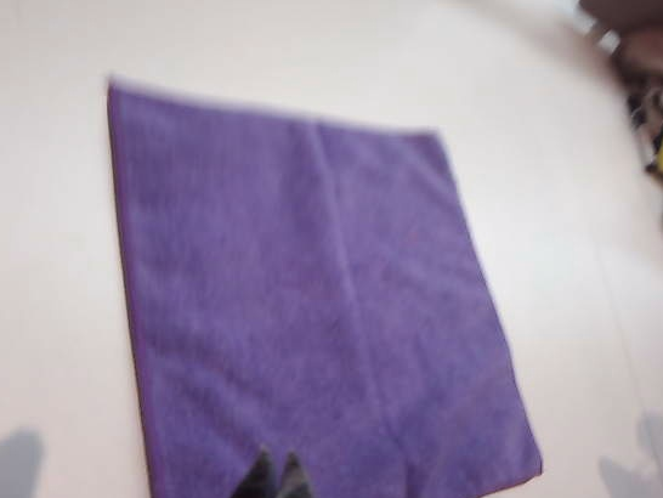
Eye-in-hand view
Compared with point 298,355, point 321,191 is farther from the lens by 6.4cm.
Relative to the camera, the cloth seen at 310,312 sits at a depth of 34.4cm.
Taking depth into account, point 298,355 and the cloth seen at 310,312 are 3.0cm apart.
